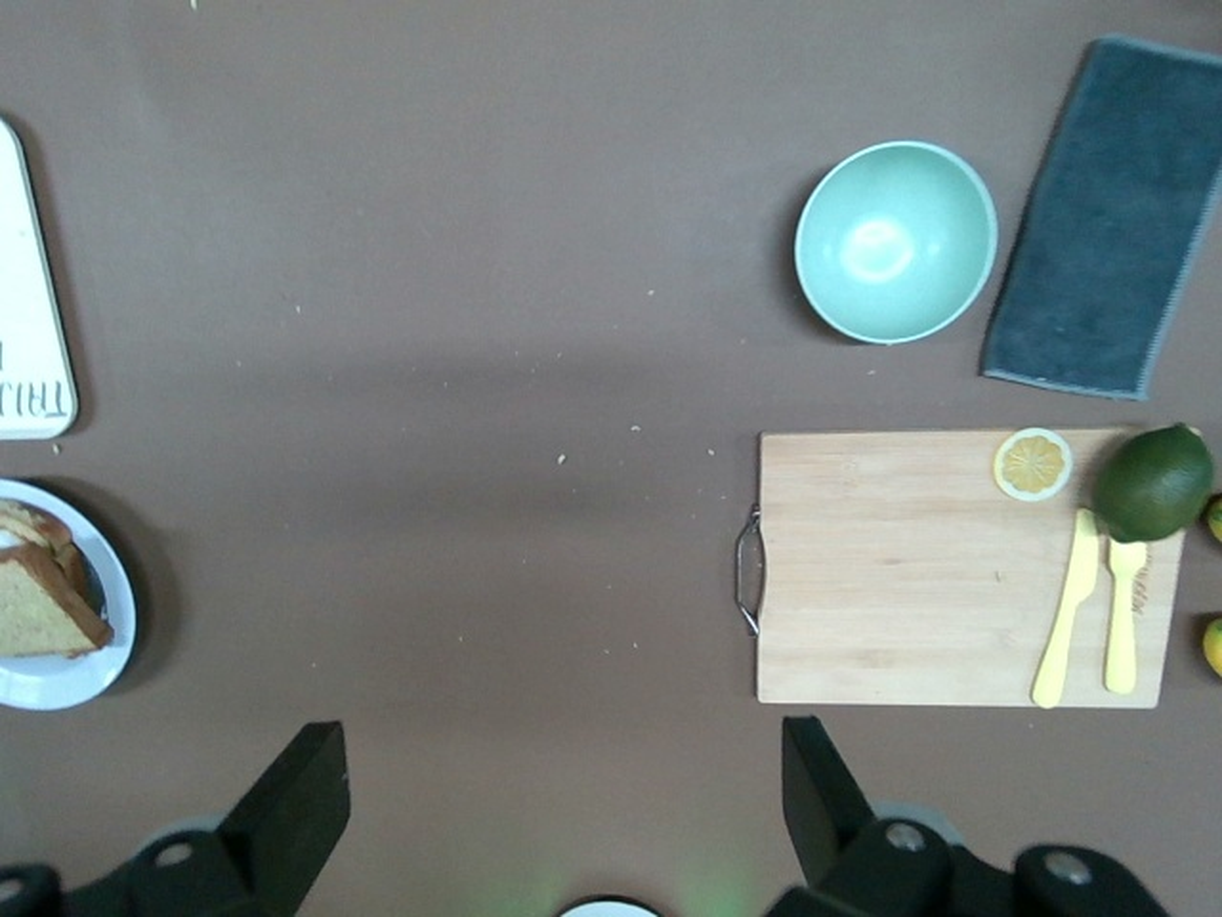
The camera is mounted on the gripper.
### How wide is the lemon slice at (1033,463), so I know how far to open the claw, in centimeters? Use a full sentence.
From the image, the width of the lemon slice at (1033,463) is estimated at 6 centimeters.

### which one closer to camera, the plate at (35,682) or the lemon slice at (1033,463)? Use a full sentence.
Between the plate at (35,682) and the lemon slice at (1033,463), the one closer to the camera is the lemon slice.

### What is the true 3D distance from the plate at (35,682) to the lemon slice at (1033,463), in centimeters? Use a full sentence.
The plate at (35,682) and the lemon slice at (1033,463) sit about 89 centimeters from each other.

